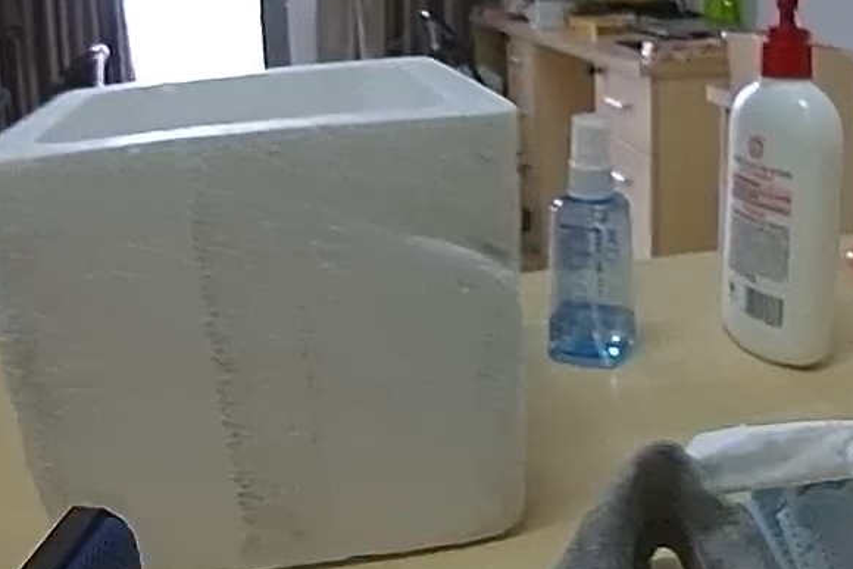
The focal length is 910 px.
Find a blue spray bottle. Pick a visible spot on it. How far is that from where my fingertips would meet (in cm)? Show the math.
Where the fingertips would meet: pixel (510, 482), depth ≈ 13.1 cm
Blue spray bottle: pixel (590, 252), depth ≈ 44.9 cm
Forward = object depth - fingertip depth = 44.9 - 13.1 = 31.8 cm
Right of the fingertips ≈ 3.9 cm
Down from the fingertips ≈ -3.2 cm
Straight-line distance = √(forward² + right² + down²) = √(31.8² + 3.9² + (-3.2)²) = 32.2 cm
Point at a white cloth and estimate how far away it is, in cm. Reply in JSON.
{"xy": [800, 453], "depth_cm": 20.9}
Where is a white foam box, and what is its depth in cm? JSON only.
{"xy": [256, 296], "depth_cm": 27.1}
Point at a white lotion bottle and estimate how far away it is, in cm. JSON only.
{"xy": [781, 208], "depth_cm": 42.7}
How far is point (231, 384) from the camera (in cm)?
27.7
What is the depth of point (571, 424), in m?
0.409
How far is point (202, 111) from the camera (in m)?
0.393
